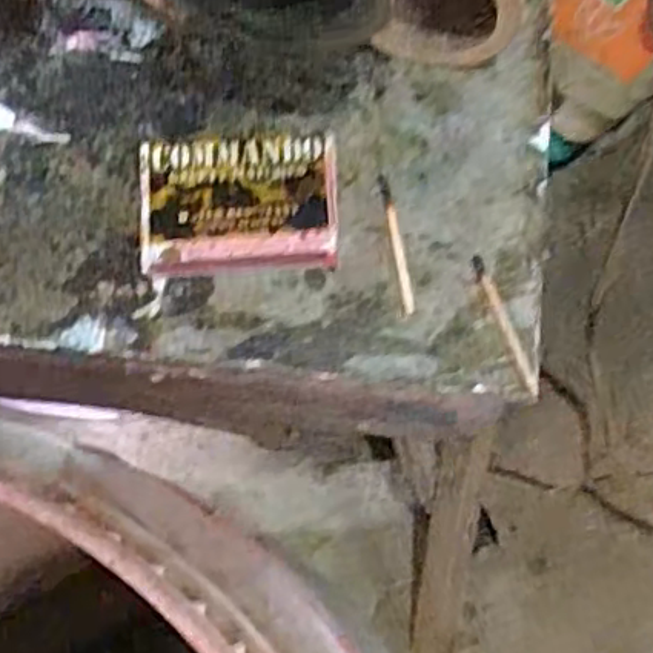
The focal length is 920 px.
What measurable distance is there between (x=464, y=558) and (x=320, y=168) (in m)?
0.469

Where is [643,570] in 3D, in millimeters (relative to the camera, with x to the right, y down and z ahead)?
(216, 166, 623)

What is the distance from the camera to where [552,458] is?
1.980 feet

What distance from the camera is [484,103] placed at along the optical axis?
0.273 m

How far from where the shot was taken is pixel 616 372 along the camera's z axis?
0.557m

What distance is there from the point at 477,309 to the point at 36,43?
16.0 cm

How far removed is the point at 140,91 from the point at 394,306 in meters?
0.104

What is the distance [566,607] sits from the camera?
64.4cm

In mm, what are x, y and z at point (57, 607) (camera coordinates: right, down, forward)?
(-179, 187, 613)

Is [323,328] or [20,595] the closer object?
[323,328]

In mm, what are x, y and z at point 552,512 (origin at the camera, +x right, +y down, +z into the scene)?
(162, 133, 656)

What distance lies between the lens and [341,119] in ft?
0.902

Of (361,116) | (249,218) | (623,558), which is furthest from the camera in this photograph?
(623,558)

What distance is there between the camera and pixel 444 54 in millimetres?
272

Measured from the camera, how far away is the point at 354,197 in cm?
26.7

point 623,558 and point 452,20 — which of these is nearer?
point 452,20

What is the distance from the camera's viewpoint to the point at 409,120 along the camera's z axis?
27.3cm

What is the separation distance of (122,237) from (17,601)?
422mm

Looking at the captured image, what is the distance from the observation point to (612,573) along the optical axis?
63.3 cm

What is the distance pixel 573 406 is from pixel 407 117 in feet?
1.126

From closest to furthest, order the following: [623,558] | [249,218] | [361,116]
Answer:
1. [249,218]
2. [361,116]
3. [623,558]

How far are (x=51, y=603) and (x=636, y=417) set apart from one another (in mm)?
397

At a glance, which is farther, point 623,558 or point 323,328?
point 623,558
